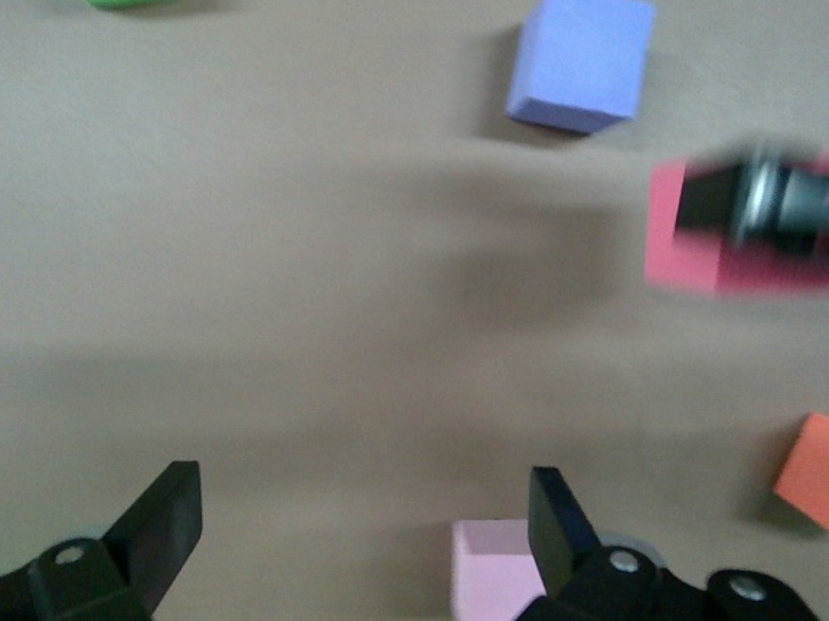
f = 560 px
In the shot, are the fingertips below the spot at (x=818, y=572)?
No

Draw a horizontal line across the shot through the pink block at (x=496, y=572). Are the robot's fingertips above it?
Yes

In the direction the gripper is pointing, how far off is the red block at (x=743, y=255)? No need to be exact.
4 cm

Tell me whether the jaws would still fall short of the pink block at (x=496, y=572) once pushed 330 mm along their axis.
No

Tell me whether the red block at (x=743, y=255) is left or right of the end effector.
Right

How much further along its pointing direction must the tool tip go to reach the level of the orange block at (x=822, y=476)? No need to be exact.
19 cm

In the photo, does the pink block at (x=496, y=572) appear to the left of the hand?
No

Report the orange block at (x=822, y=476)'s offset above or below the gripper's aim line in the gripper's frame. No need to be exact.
Down 8 cm

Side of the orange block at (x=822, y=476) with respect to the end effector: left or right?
Right

